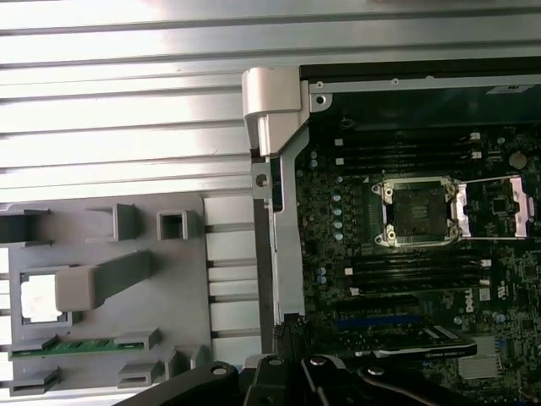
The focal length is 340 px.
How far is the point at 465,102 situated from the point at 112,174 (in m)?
0.360

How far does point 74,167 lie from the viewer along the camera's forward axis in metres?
0.380

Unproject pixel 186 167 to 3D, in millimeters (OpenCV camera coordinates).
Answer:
(-95, -45, 382)

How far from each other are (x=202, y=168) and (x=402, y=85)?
0.235 meters

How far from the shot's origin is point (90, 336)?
1.208 ft

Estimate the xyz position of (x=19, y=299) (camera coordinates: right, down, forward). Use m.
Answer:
(-0.277, 0.101, 0.366)

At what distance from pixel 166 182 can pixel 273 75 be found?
212 millimetres

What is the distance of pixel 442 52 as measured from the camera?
0.390m

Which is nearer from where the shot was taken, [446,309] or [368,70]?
[368,70]

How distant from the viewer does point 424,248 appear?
364 millimetres

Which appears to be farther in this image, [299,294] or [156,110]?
[156,110]

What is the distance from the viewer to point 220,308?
0.378m

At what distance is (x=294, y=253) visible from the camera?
0.211 metres

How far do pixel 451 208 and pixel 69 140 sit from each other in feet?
1.425

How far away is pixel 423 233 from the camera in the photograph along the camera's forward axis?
36.4 centimetres

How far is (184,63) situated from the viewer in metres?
0.384

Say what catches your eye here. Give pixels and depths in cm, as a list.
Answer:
- green memory stick (84, 346): 35.2 cm
- cpu (35, 300): 35.3 cm
